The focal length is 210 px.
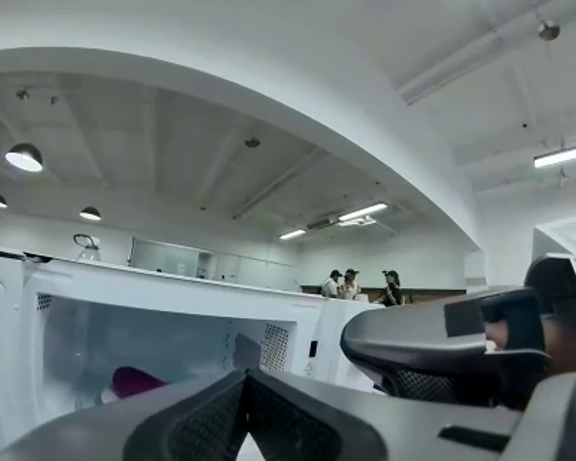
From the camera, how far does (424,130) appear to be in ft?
8.556

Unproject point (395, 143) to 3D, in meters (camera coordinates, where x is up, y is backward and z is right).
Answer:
(0.853, -2.040, 1.061)

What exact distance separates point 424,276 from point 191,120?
16.404 ft

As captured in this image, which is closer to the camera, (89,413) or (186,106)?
(89,413)

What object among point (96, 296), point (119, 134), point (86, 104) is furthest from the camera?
point (119, 134)

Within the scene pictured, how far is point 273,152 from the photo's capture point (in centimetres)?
306.6

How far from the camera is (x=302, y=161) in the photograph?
3218 millimetres

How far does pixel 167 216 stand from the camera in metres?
4.466

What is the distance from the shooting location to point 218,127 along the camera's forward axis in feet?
8.647

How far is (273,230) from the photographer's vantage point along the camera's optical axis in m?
5.606

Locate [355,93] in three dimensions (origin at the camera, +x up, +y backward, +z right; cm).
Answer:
(121.6, -181.2, 63.3)

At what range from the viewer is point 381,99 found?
81.80 inches

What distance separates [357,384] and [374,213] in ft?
15.163

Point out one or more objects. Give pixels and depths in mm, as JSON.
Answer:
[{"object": "eggplant", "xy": [134, 381], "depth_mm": 201}]

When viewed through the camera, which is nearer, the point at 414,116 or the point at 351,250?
the point at 414,116

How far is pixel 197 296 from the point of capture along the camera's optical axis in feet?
0.600

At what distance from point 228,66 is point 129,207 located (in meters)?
4.307

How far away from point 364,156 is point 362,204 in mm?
2693
